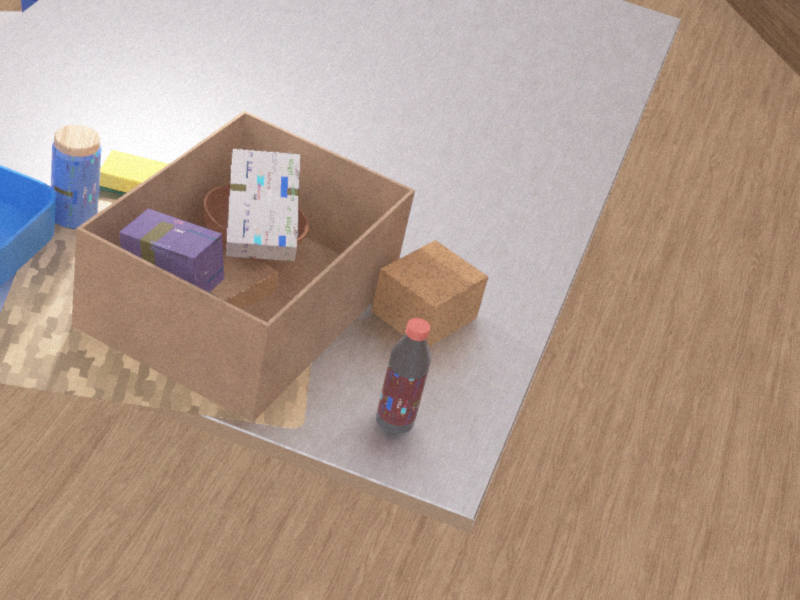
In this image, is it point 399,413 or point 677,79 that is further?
point 677,79

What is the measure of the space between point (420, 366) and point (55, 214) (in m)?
0.640

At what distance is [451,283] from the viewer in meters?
2.068

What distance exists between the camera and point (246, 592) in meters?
2.600

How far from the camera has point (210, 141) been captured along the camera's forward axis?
2.093 metres

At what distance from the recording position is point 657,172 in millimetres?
4001

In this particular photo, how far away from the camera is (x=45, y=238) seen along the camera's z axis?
208.7 centimetres

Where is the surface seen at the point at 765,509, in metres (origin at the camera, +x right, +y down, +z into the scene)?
(0.777, 0.445, 3.021)

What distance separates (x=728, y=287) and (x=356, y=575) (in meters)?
1.435

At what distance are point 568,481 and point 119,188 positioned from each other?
122.9 cm

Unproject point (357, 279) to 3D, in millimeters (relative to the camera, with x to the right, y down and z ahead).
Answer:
(-60, -29, 2021)

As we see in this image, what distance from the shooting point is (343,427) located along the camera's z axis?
191.5cm

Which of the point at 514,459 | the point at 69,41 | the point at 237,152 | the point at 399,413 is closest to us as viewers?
the point at 399,413

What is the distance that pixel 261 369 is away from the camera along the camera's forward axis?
1.831m

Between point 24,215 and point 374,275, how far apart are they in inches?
21.13

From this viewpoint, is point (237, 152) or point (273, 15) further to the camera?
point (273, 15)

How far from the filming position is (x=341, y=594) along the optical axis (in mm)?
2636

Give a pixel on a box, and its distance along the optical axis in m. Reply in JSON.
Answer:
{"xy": [176, 248], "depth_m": 1.850}
